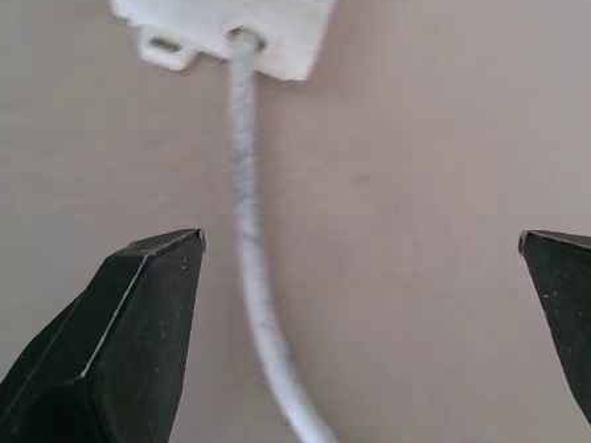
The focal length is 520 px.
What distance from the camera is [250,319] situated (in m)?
0.131

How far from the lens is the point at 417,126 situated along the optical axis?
6.64 inches

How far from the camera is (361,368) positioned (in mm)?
135

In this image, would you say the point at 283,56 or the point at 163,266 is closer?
the point at 163,266

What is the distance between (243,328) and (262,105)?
0.216 ft

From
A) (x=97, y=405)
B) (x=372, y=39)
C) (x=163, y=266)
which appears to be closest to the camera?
(x=97, y=405)

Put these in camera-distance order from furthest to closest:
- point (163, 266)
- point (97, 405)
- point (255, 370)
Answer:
point (255, 370), point (163, 266), point (97, 405)

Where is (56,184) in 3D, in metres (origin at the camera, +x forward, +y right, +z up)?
(0.131, -0.059, 0.009)

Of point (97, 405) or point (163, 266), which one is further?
point (163, 266)

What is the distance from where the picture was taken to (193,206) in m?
0.138

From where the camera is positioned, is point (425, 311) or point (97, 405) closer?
point (97, 405)

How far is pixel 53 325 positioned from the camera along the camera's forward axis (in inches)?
2.67

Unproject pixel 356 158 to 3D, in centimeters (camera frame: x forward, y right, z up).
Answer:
(15.8, 1.9, 1.9)

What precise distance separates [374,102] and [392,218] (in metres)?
0.040

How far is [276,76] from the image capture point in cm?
15.9

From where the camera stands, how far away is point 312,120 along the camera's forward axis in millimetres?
158

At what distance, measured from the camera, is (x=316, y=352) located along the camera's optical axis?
13.4 centimetres

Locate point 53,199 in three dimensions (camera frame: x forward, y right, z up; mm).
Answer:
(130, -59, 6)

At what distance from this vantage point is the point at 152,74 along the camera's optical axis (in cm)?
14.8

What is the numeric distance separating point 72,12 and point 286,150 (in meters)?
0.071

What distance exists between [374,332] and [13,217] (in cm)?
9.4

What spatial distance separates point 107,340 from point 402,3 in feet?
0.528

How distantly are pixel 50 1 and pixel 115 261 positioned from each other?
10.4 centimetres
